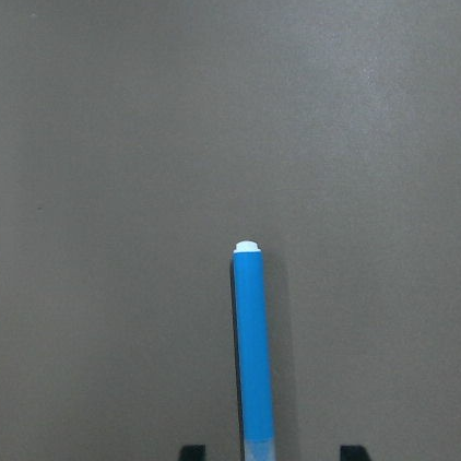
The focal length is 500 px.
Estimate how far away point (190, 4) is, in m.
0.322
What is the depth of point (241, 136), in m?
0.300
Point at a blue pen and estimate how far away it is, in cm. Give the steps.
Pixel: (251, 314)
Edge pixels: (239, 352), (268, 350)
Size in pixels = √((268 - 239)² + (352 - 350)²) = 29 px
Physical size ≈ 1.5 cm
Depth = focal length × physical size / size in pixels = 500 × 1.5 / 29 = 25.9 cm
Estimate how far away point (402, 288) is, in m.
0.273
